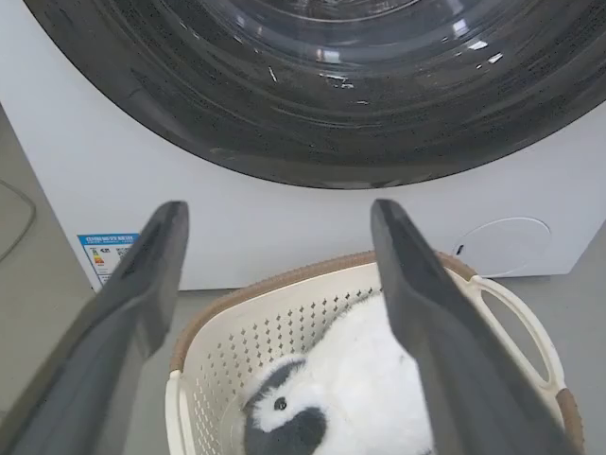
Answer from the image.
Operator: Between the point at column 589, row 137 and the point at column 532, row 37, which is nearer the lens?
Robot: Looks like the point at column 532, row 37.
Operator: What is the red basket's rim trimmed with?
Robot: The basket is cream, not red; its rim has a brown trim.
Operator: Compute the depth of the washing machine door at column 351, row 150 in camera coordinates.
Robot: Maybe 38.6 centimetres.
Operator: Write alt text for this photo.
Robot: A gripper reaches over a laundry basket holding a fluffy toy, in front of a white front-loading washing machine.
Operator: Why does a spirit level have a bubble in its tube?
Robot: The bubble rises to the highest point of the tube, so it sits in the middle when the surface is level.
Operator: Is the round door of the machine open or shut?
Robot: Shut
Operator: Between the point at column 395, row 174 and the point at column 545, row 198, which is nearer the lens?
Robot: The point at column 395, row 174 is closer to the camera.
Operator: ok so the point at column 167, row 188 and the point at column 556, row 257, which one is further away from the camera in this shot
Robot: The point at column 556, row 257 is deeper.
